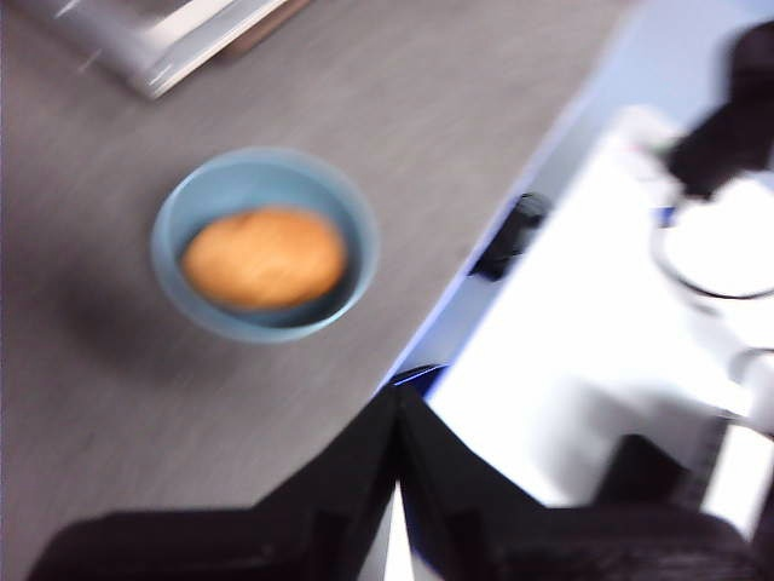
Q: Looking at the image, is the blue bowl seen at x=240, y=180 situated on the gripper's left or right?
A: left
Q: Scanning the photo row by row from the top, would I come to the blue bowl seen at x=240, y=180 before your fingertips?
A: yes
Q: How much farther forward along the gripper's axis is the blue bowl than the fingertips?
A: 23.9 cm
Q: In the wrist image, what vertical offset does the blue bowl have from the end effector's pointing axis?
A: up: 1.6 cm
